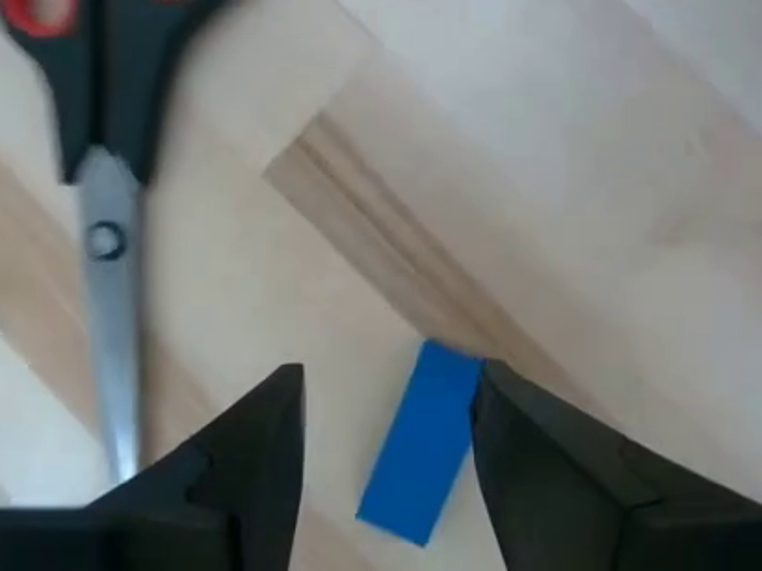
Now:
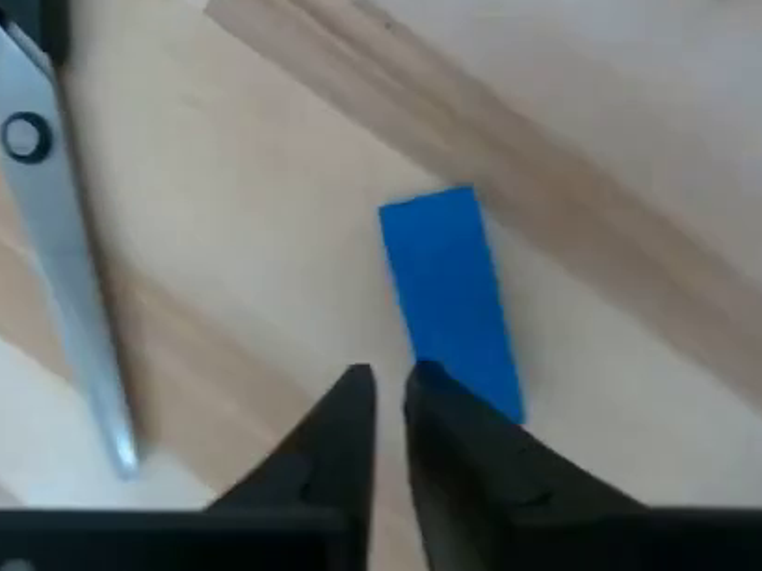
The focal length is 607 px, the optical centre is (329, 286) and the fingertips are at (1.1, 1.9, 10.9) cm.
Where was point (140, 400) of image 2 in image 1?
[149, 457]
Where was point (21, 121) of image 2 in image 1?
[105, 228]
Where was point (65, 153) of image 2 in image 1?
[134, 258]
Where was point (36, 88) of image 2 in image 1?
[122, 204]
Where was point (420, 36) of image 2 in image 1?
[424, 225]
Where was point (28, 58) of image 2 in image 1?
[123, 180]
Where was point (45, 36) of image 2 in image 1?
[139, 168]
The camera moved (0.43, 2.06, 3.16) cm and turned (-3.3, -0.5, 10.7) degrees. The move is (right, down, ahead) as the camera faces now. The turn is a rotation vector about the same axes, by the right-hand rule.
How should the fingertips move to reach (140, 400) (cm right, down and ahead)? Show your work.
In image 1: (149, 457)
Lens distortion: small
With the camera's turn undone = (149, 457) rotated by (3.3, 0.5, -10.7) degrees = (188, 449)
Shift in y = 449 - 400 = 49 px
Pixels from centre = 449 - 286 = 163 px
Depth = (focal length * move down - pixels from centre * move ahead) / shift = (607 * 2.06 - 163 * 3.16) / 49 = (1250.42 - 515.08) / 49 = 735.34 / 49 = 15.0 cm
Right of the camera = (x - centre x) * depth / focal length = (140 - 329) * 15.0 / 607 = -4.7 cm
Down from the camera = (y - centre y) * depth / focal length = (400 - 286) * 15.0 / 607 = 2.8 cm
Offset = (right, down, depth) - fingertips = (-4.7, 2.8, 15.0) - (1.1, 1.9, 10.9) = (-5.8, 0.9, 4.1) cm
Would the fingertips close on that exact spot? no
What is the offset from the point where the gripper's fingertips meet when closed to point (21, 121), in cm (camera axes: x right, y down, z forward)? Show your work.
In image 1: (105, 228)
Lens distortion: small
With the camera's turn undone = (105, 228) rotated by (3.3, 0.5, -10.7) degrees = (100, 235)
Shift in y = 235 - 121 = 114 px
Pixels from centre = 235 - 286 = -51 px
Depth = (focal length * move down - pixels from centre * move ahead) / shift = (607 * 2.06 - (-51) * 3.16) / 114 = (1250.42 - (-161.16)) / 114 = 1411.58 / 114 = 12.4 cm
Right of the camera = (x - centre x) * depth / focal length = (21 - 329) * 12.4 / 607 = -6.3 cm
Down from the camera = (y - centre y) * depth / focal length = (121 - 286) * 12.4 / 607 = -3.4 cm
Offset = (right, down, depth) - fingertips = (-6.3, -3.4, 12.4) - (1.1, 1.9, 10.9) = (-7.4, -5.3, 1.5) cm
Would the fingertips close on that exact spot? no
